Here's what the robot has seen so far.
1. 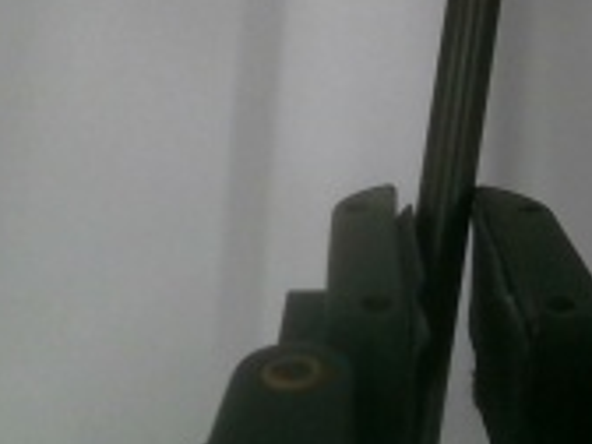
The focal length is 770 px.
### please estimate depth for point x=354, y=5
approx. 6.8 inches

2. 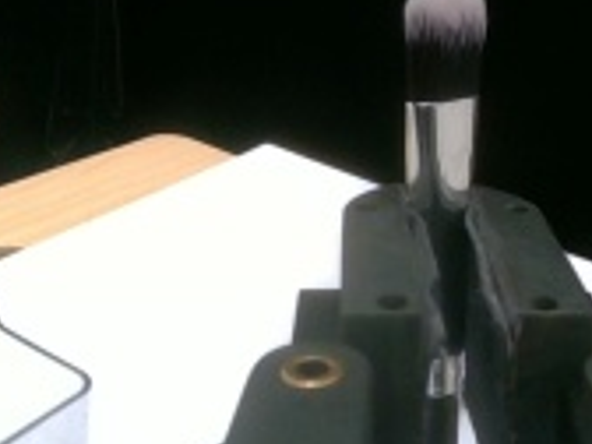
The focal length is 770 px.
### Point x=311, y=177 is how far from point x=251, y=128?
approx. 37.3 inches

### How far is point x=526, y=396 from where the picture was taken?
approx. 3.0 inches

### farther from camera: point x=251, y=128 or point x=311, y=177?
point x=251, y=128

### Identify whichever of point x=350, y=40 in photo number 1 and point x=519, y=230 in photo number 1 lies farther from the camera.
point x=350, y=40 in photo number 1

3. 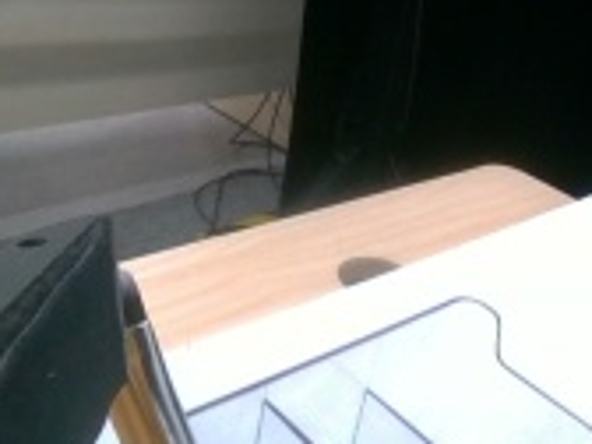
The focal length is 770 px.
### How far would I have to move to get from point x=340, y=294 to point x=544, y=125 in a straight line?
approx. 44.5 inches

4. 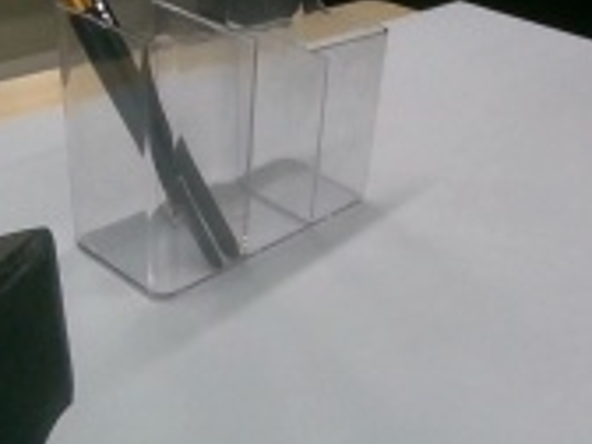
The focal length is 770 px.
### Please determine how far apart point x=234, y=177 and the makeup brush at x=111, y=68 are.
approx. 2.4 inches

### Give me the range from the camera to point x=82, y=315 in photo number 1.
approx. 6.3 inches

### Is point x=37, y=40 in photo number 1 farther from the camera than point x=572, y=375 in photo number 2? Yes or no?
yes

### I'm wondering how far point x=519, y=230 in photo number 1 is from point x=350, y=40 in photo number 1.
approx. 3.5 inches

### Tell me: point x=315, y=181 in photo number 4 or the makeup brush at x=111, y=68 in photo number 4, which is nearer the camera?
the makeup brush at x=111, y=68 in photo number 4

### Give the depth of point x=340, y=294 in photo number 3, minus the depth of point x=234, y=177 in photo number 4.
5.0 inches

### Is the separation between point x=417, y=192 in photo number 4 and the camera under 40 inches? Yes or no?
yes

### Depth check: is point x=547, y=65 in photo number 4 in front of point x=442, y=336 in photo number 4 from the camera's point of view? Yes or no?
no

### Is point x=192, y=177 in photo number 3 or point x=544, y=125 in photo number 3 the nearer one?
point x=544, y=125 in photo number 3

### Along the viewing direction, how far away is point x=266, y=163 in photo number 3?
approx. 86.5 inches

